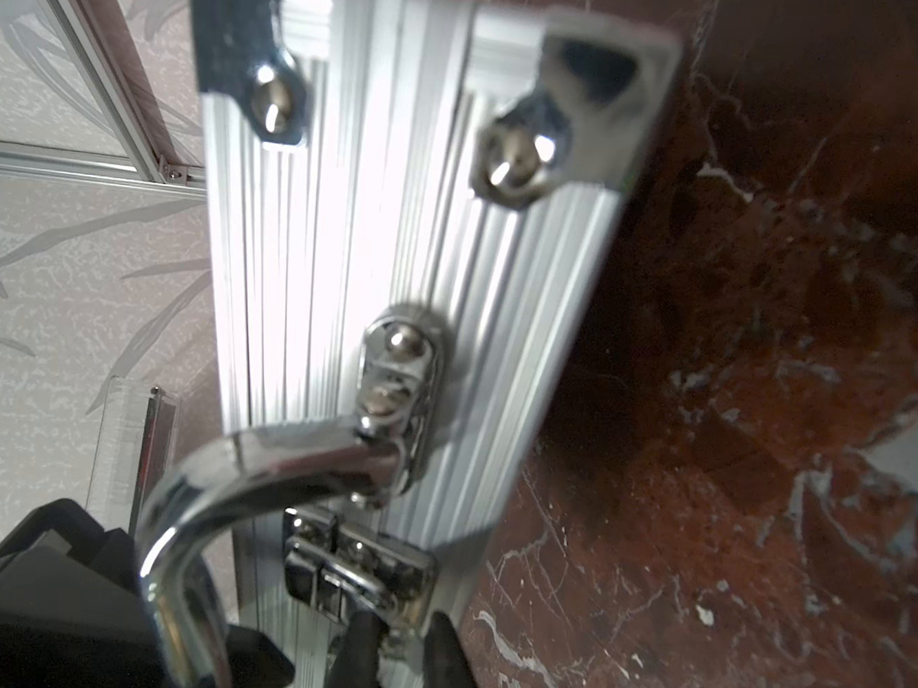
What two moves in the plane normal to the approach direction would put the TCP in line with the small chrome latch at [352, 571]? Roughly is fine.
1 cm left; 1 cm up
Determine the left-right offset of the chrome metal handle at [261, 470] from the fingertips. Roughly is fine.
2 cm left
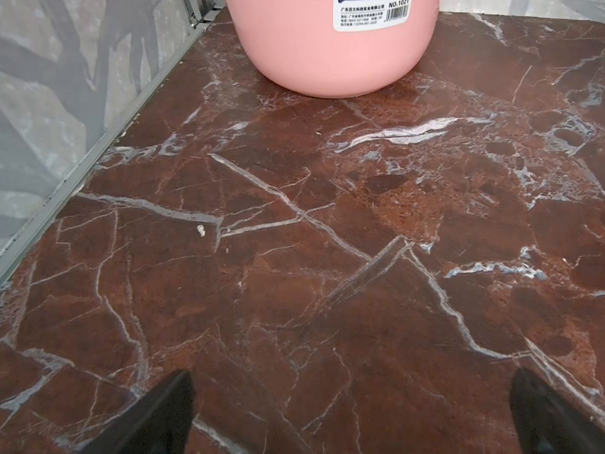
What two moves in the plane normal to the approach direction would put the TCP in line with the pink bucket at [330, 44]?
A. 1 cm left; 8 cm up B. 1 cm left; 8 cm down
A.
